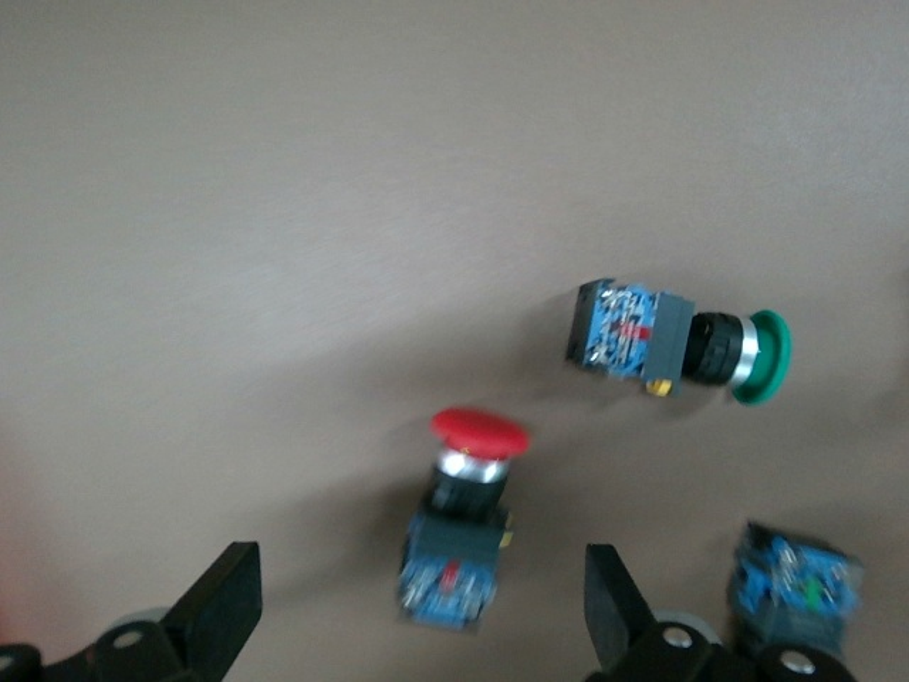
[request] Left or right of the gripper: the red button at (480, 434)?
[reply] Right
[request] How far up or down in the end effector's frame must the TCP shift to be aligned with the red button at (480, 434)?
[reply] Up 2.5 cm
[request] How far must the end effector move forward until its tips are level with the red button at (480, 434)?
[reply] About 4.9 cm
